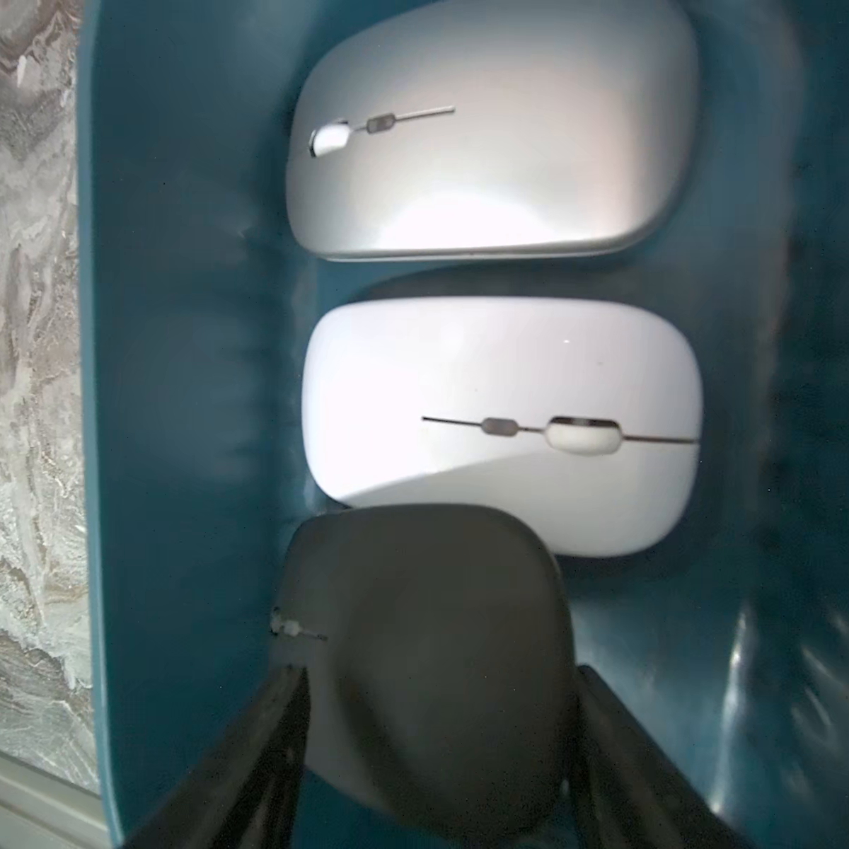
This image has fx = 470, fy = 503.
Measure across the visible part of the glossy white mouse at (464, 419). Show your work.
Physical size ~ 10.3 cm
Opposite edges: (302, 408), (699, 436)
Size in pixels = sqrt((699 - 302)**2 + (436 - 408)**2) = 398 px
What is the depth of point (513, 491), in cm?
11.2
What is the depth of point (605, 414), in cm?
10.5
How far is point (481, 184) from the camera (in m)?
0.111
